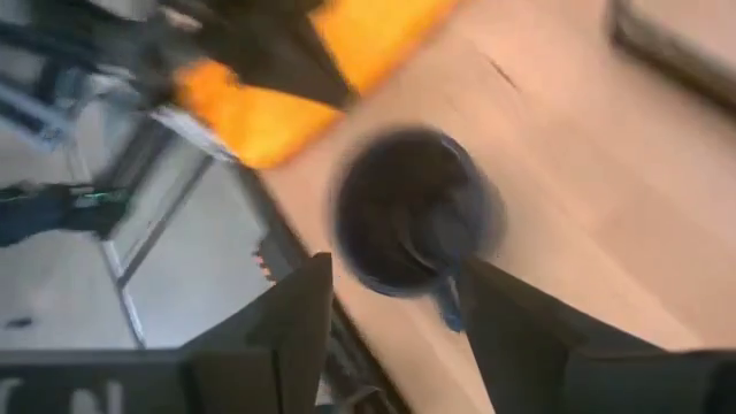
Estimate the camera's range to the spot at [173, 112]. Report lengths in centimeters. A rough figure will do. 43 cm
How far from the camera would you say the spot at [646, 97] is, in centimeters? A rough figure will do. 23 cm
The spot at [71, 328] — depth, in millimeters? 2356 mm
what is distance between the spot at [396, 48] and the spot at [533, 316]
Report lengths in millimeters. 302 mm
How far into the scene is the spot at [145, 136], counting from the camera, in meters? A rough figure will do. 0.51 m
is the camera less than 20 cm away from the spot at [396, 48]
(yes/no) no
